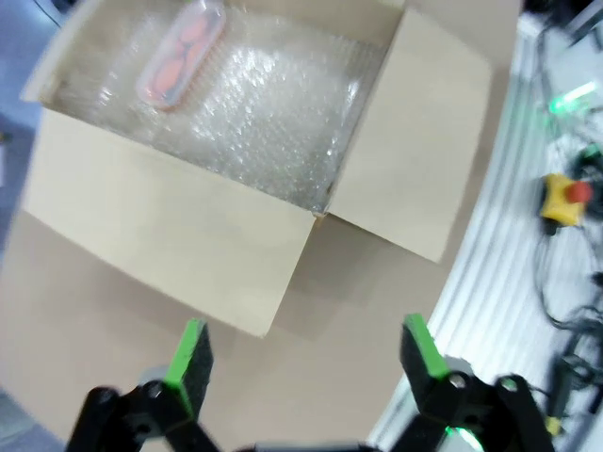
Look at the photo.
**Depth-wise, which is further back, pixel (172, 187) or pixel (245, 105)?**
I'd go with pixel (245, 105).

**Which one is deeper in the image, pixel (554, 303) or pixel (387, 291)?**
Pixel (554, 303) is deeper.

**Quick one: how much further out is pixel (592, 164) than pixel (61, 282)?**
That's about 12.7 centimeters.

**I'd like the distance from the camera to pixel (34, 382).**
Its depth is about 37.2 centimeters.

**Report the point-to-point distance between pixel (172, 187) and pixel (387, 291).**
They're about 25.7 centimeters apart.

